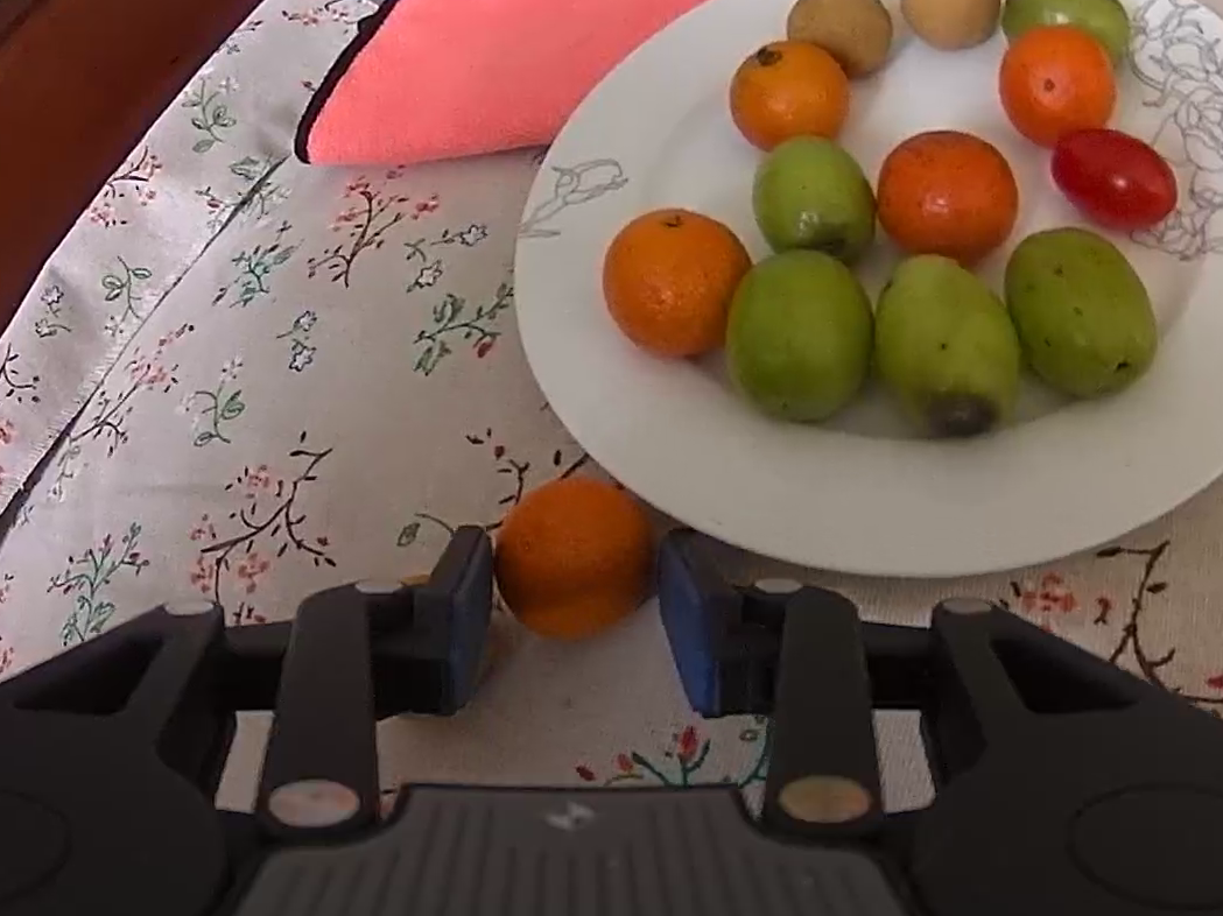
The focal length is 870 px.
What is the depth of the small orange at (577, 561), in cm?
14.9
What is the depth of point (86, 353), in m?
0.323
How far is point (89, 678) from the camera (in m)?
0.072
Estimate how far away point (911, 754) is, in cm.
11.8
